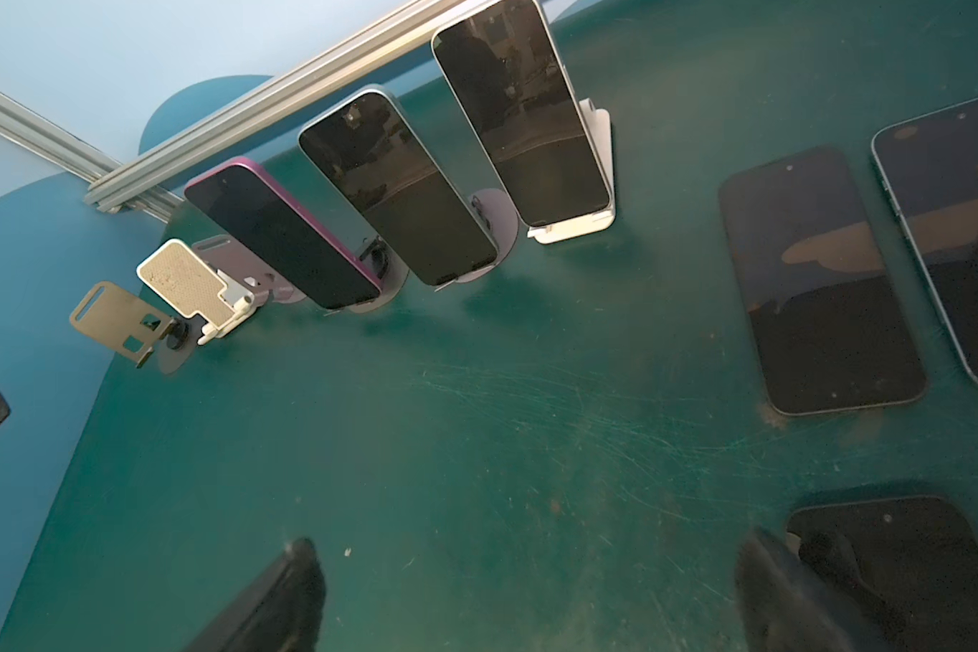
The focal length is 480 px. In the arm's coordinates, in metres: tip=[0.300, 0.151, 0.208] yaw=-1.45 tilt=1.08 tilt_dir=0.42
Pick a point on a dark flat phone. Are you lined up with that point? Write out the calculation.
Dark flat phone: pixel (930, 605)
Spot straight below the gripper: (698, 580)
Error right in the image ~ 0.091 m
Error up in the image ~ -0.010 m
Image right, in the arm's axes = (cos(yaw), sin(yaw)) = (cos(-1.45), sin(-1.45)) = (0.121, -0.993)
Image up, in the arm's axes = (-sin(yaw), cos(yaw)) = (0.993, 0.121)
Move = error right * image right + error up * image up = 0.091 * (0.121, -0.993) + (-0.010) * (0.993, 0.121) = (0.001, -0.092) m
New position = tip + move = (0.300, 0.151) + (0.001, -0.092) = (0.301, 0.059) m
Distance to move = sqrt(0.001**2 + (-0.092)**2) = 0.092 m
Lined up (within 0.02 m)? 0.092 >= 0.02, so no
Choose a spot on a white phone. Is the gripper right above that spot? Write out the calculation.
White phone: pixel (523, 112)
Spot straight below the gripper: (698, 580)
Error right in the image ~ -0.043 m
Error up in the image ~ 0.240 m
Image right, in the arm's axes = (cos(yaw), sin(yaw)) = (cos(-1.45), sin(-1.45)) = (0.121, -0.993)
Image up, in the arm's axes = (-sin(yaw), cos(yaw)) = (0.993, 0.121)
Move = error right * image right + error up * image up = -0.043 * (0.121, -0.993) + 0.240 * (0.993, 0.121) = (0.233, 0.072) m
New position = tip + move = (0.300, 0.151) + (0.233, 0.072) = (0.533, 0.223) m
Distance to move = sqrt(0.233**2 + 0.072**2) = 0.244 m
Lined up (within 0.02 m)? 0.244 >= 0.02, so no
